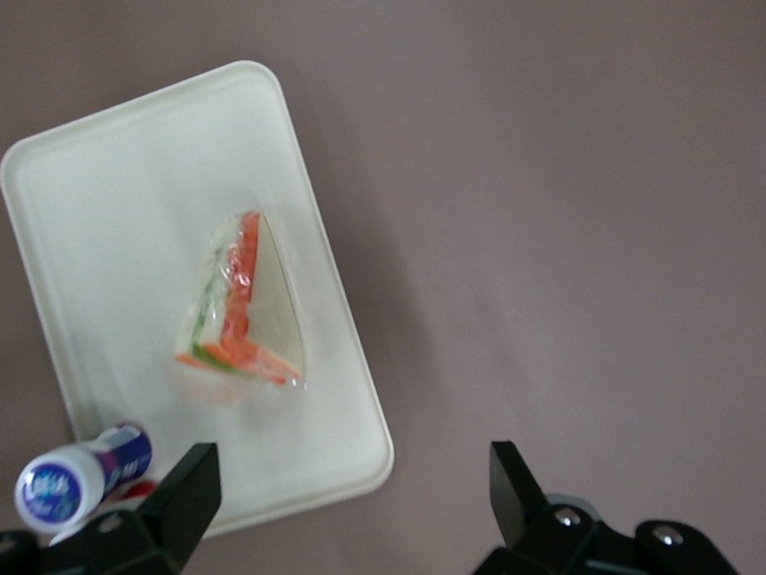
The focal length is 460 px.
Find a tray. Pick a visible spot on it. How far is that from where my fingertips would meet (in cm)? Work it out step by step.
Where the fingertips would meet: pixel (359, 446), depth ≈ 15.5 cm
Tray: pixel (117, 194), depth ≈ 40.8 cm
Forward = object depth − fingertip depth = 40.8 − 15.5 = 25.3 cm
Right of the fingertips ≈ -23.2 cm
Down from the fingertips ≈ -13.7 cm
Straight-line distance = √(forward² + right² + down²) = √(25.3² + (-23.2)² + (-13.7)²) = 37.0 cm
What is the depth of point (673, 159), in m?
0.377
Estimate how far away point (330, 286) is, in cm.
39.5
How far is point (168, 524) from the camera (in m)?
0.109
